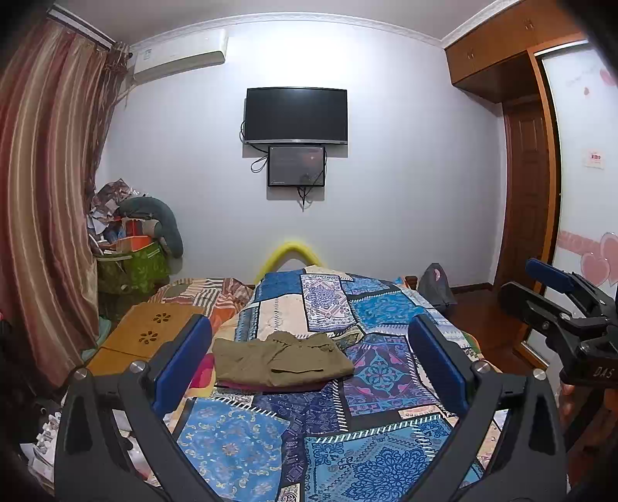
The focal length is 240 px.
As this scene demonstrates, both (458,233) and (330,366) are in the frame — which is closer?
(330,366)

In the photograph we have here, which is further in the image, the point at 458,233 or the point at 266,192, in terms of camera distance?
the point at 458,233

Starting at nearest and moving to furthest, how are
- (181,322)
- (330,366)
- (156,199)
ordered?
(330,366) < (181,322) < (156,199)

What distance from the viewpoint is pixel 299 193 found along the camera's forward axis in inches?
66.35

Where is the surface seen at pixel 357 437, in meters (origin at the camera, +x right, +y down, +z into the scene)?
(0.078, 0.313, 0.297)

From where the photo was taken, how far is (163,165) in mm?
1522

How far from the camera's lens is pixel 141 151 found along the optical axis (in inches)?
57.68

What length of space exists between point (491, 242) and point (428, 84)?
1682 millimetres

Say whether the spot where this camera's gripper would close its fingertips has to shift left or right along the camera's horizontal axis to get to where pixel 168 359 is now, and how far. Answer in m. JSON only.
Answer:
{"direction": "left", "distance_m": 0.058}

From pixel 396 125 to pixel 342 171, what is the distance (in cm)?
60.9

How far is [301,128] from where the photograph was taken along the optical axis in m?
1.505

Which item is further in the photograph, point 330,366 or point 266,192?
point 266,192

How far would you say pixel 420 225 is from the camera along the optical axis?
1832 mm

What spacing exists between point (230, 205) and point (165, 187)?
57.5cm

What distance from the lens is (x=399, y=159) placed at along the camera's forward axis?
1.680 meters

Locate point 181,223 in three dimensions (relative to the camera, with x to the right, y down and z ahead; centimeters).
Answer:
(-99.4, -20.0, 163.9)

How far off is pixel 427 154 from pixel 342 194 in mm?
825

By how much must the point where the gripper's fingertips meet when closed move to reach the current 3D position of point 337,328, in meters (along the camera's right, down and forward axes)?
(0.090, 0.227, 0.627)

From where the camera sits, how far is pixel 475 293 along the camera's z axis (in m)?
2.014

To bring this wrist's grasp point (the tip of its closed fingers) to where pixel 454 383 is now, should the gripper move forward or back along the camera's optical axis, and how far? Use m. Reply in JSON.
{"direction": "back", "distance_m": 0.061}

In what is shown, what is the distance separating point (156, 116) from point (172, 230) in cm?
97.6

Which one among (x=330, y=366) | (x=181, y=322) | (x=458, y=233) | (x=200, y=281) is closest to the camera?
(x=330, y=366)

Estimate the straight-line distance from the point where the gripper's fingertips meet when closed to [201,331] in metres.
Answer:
0.060

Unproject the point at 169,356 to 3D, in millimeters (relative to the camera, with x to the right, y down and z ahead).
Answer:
(-59, 45, 79)

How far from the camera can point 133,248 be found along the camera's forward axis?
1228mm

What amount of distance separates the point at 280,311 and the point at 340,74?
1.734 meters

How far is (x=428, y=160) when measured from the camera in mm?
1699
